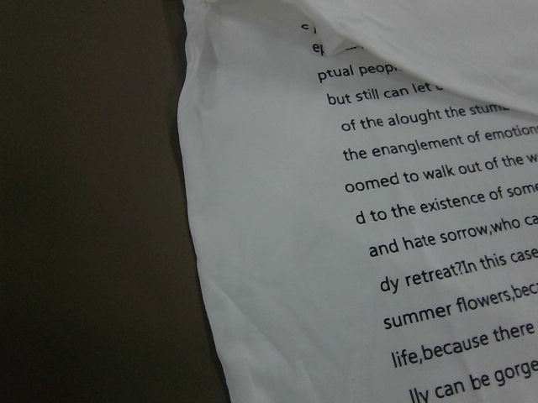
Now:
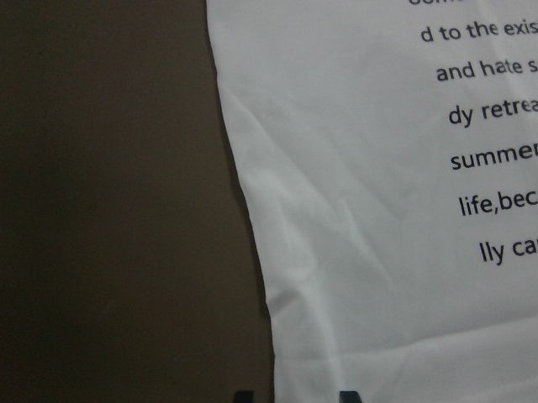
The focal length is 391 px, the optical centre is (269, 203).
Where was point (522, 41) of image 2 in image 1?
[435, 217]
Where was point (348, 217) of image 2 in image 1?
[305, 377]
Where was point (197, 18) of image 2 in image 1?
[180, 213]
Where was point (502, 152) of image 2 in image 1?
[423, 312]
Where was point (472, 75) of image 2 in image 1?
[396, 250]
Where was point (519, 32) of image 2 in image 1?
[432, 209]
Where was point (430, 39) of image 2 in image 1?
[363, 222]
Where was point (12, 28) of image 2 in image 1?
[29, 231]
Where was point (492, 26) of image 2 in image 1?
[410, 207]
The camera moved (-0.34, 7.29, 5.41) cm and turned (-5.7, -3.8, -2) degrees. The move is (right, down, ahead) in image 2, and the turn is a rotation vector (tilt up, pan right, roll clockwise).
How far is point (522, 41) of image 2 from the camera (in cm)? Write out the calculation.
Same point in image 1: (435, 217)
Lens distortion: small
Without the rotation = (435, 217) rotated by (5.7, 3.8, 2) degrees = (467, 184)
Shift in y = 184 - 41 = 143 px
Pixels from centre = 184 - 203 = -19 px
Depth = (focal length * move down - pixels from centre * move ahead) / shift = (391 * 7.29 - (-19) * 5.41) / 143 = (2850.39 - (-102.79)) / 143 = 2953.18 / 143 = 20.7 cm
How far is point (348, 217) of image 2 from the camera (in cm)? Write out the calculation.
Same point in image 1: (305, 377)
Lens distortion: small
Without the rotation = (305, 377) rotated by (5.7, 3.8, 2) degrees = (324, 335)
Shift in y = 335 - 217 = 118 px
Pixels from centre = 335 - 203 = 132 px
Depth = (focal length * move down - pixels from centre * move ahead) / shift = (391 * 7.29 - 132 * 5.41) / 118 = (2850.39 - 714.12) / 118 = 2136.27 / 118 = 18.1 cm
